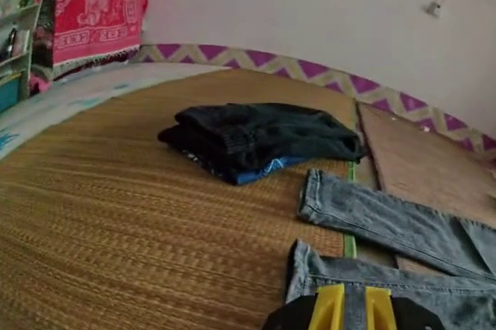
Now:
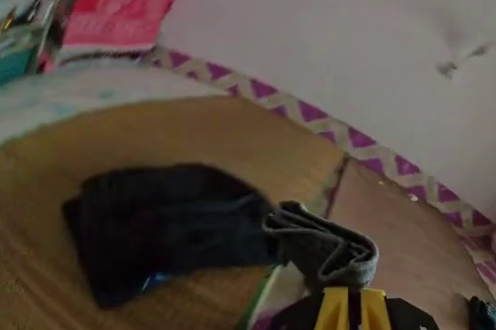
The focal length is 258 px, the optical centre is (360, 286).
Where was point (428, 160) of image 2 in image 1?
[431, 94]
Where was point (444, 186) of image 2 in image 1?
[450, 115]
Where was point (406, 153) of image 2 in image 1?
[408, 91]
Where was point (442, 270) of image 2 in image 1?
[469, 178]
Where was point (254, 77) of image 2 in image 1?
[248, 48]
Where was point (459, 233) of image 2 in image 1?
[474, 157]
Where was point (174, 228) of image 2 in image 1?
[281, 125]
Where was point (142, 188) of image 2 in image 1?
[231, 111]
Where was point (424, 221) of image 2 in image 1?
[440, 145]
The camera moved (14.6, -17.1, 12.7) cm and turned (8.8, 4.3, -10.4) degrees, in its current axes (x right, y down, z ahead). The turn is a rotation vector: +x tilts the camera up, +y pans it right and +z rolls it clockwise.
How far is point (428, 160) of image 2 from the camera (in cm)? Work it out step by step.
In image 1: (431, 94)
Lens distortion: too large to triangulate
Estimated depth ~ 174.3 cm
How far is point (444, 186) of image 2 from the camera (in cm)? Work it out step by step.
In image 1: (450, 115)
Lens distortion: too large to triangulate
Estimated depth ~ 185.7 cm
